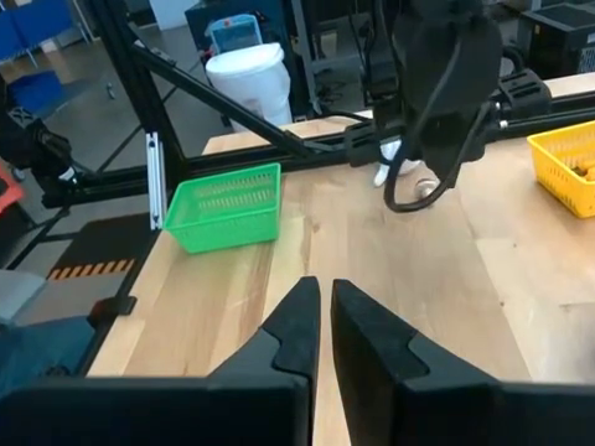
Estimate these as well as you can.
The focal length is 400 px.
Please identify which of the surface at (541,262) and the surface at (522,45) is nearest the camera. the surface at (541,262)
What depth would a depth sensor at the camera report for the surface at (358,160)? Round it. 15 inches
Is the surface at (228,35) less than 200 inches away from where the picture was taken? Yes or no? yes
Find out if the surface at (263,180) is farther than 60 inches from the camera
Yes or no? no
